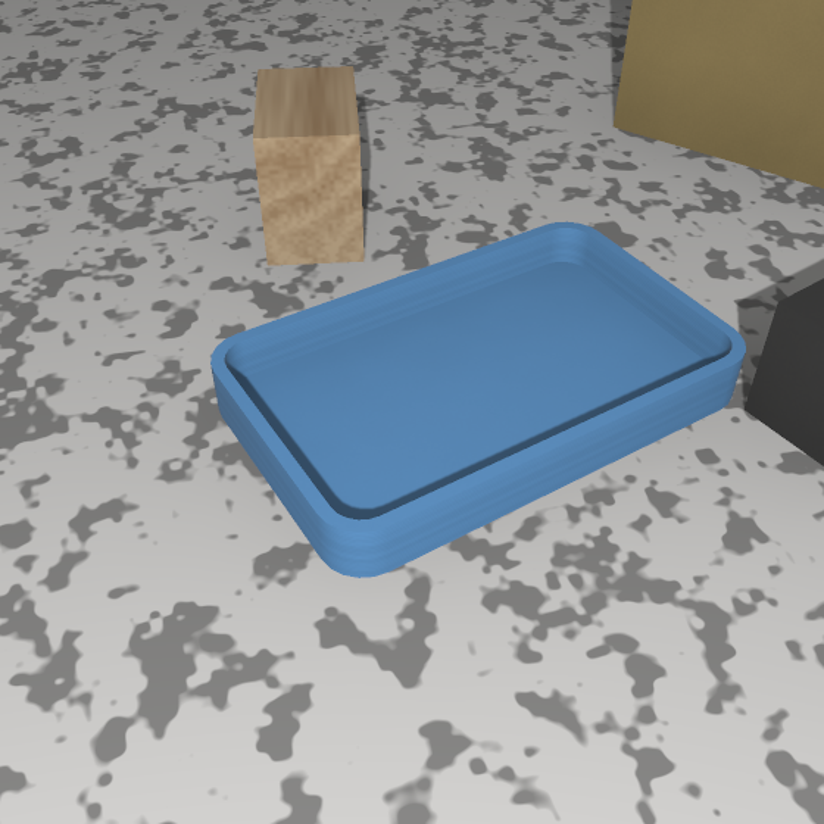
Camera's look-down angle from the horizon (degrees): 43
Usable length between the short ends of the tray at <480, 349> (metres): 0.116
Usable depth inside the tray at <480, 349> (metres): 0.012
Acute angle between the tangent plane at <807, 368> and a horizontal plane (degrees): 90
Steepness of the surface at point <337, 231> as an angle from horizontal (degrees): 90
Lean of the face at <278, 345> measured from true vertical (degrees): 0
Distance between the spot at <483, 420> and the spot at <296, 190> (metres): 0.094
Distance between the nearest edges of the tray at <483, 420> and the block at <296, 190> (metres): 0.032
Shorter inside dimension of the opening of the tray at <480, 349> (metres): 0.070
